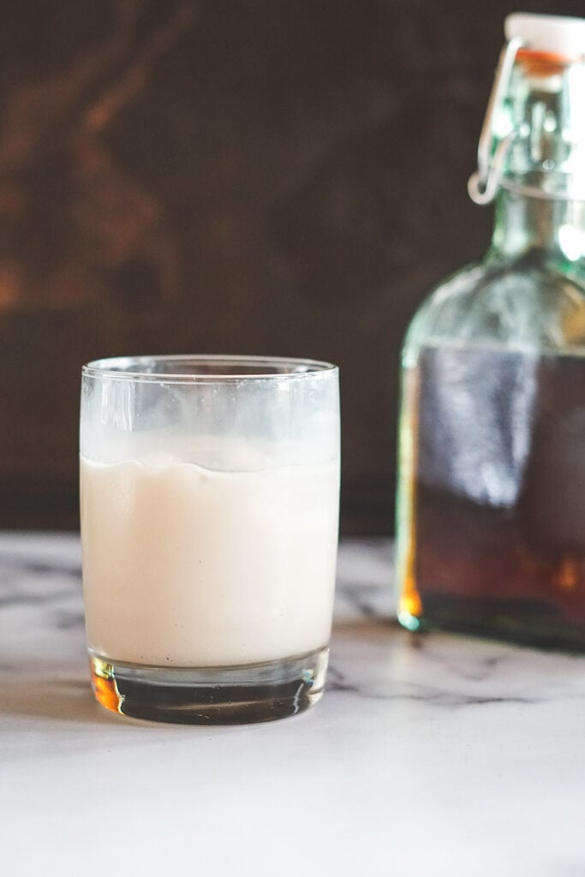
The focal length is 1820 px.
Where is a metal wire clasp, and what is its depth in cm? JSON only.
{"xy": [485, 156], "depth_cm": 60.1}
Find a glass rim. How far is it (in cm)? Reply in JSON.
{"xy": [206, 360], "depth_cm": 55.2}
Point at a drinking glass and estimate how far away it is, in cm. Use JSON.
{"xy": [209, 533], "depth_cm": 49.7}
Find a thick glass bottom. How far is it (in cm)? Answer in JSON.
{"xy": [211, 690], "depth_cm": 50.6}
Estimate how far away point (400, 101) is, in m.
0.80
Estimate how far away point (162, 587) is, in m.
0.50
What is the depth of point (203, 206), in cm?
80.3
